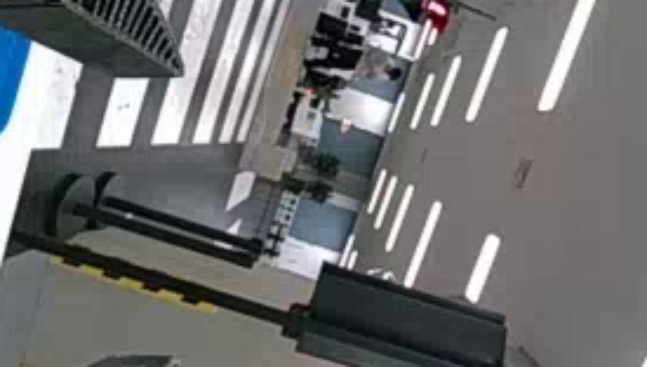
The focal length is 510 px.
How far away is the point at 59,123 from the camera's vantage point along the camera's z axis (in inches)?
82.86

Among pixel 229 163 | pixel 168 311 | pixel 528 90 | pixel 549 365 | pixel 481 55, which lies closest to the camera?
pixel 168 311

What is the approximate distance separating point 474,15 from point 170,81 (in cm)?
637.4

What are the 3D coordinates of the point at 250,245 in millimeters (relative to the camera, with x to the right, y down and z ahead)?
(-374, 328, 2681)

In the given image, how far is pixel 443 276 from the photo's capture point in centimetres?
526.1

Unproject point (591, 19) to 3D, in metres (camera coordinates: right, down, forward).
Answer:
(2.092, -1.278, 3.874)

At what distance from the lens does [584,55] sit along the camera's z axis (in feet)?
12.39

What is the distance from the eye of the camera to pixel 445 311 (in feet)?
5.70

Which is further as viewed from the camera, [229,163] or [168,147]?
[229,163]

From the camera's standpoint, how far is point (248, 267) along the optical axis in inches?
96.27

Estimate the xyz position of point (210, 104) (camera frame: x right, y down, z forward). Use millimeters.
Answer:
(-896, -628, 4229)

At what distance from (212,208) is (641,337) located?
438.8 cm

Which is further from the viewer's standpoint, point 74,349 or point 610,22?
point 610,22

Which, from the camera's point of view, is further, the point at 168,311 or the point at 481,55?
the point at 481,55

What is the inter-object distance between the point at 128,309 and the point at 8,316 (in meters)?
0.45

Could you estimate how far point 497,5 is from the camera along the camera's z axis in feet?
22.65

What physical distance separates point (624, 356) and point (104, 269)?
2.25m

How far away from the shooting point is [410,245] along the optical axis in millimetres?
7172

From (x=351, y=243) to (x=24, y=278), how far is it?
28.193ft

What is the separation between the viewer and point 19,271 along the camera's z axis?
83.98 inches

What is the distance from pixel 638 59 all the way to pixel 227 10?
2778mm

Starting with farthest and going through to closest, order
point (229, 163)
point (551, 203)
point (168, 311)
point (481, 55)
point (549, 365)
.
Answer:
point (481, 55) > point (229, 163) > point (551, 203) > point (549, 365) > point (168, 311)

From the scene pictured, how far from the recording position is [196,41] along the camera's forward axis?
3.39 meters
